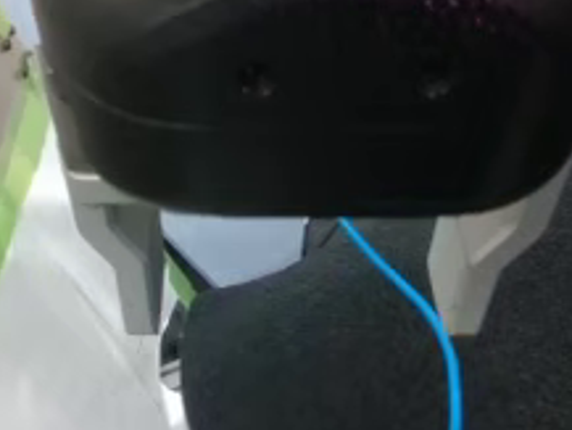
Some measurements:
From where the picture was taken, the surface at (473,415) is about 73.7 cm away.
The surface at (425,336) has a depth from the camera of 78.1 cm.
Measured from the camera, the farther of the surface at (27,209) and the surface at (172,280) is the surface at (172,280).
